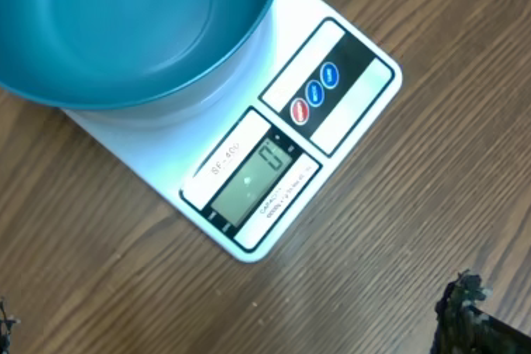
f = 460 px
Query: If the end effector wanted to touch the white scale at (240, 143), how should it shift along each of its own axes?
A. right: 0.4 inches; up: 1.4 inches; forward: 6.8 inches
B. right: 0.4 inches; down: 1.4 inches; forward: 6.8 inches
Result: B
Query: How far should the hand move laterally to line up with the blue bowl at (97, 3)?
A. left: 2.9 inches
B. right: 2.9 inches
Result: A
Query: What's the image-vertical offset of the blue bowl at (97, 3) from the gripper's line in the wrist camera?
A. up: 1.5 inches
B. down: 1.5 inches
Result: A
